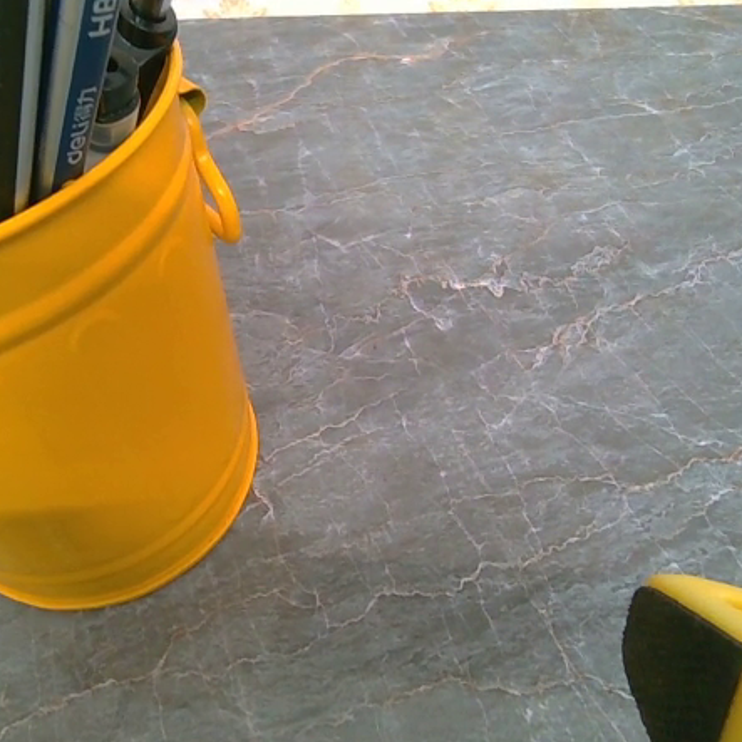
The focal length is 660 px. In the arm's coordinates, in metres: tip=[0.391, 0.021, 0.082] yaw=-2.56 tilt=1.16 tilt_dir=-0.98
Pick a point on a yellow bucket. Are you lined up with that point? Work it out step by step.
Yellow bucket: at (22, 379)
Where the gripper would land if lowered straight down: (323, 722)
Error right in the image ≈ -0.045 m
Error up in the image ≈ 0.032 m
Image right, in the arm's axes = (cos(yaw), sin(yaw)) = (cos(-2.56), sin(-2.56)) = (-0.836, -0.549)
Image up, in the arm's axes = (-sin(yaw), cos(yaw)) = (0.549, -0.836)
Move = error right × image right + error up × image up = -0.045 × (-0.836, -0.549) + 0.032 × (0.549, -0.836) = (0.055, -0.002) m
Target = tip + move = (0.391, 0.021) + (0.055, -0.002) = (0.446, 0.019) m
Length of the move = √(0.055² + (-0.002)²) = 0.055 m
Lined up (within 0.02 m)? 0.055 ≥ 0.02, so no
